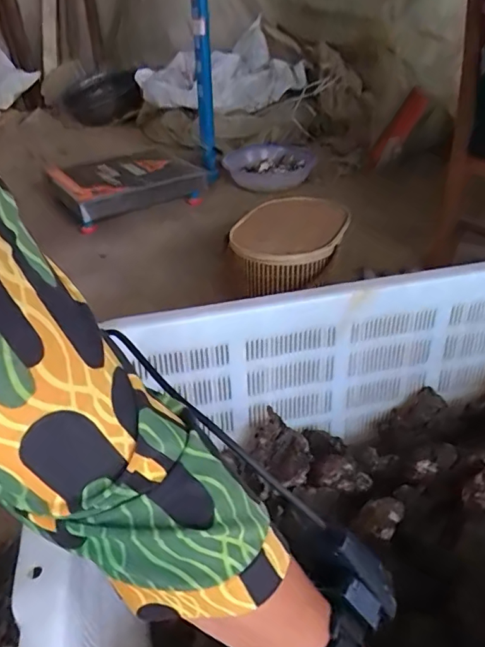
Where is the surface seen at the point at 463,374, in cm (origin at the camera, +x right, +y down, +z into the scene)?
(28.5, 6.6, 65.3)

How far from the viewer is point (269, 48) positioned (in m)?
1.97

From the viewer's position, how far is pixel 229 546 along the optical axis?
0.24 m

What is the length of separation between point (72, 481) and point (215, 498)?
0.07 meters

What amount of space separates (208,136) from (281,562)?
1.52 metres

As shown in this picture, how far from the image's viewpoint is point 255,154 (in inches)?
64.95

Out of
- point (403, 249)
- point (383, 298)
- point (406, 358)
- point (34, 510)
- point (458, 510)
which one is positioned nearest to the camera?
point (34, 510)

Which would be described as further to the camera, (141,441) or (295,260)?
(295,260)

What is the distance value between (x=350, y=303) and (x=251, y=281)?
1.442 ft

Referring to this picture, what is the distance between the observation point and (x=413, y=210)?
120.8 cm

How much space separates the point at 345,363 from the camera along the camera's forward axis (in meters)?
0.61

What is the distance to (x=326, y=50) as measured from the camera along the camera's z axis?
6.536 ft

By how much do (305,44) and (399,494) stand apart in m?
1.92

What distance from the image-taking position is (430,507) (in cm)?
52.1

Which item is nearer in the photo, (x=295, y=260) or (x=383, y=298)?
(x=383, y=298)

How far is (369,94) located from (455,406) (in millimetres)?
1376

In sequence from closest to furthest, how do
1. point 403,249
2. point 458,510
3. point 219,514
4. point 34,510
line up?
point 34,510
point 219,514
point 458,510
point 403,249

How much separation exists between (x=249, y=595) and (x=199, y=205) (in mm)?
1423

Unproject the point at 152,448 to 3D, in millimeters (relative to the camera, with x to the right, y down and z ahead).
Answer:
(-41, 56, 221)

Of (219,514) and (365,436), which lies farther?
(365,436)

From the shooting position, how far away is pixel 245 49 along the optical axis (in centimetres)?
208.2

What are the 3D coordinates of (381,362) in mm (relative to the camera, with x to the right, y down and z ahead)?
(172, 48, 624)

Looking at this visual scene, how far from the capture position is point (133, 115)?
2.26 m
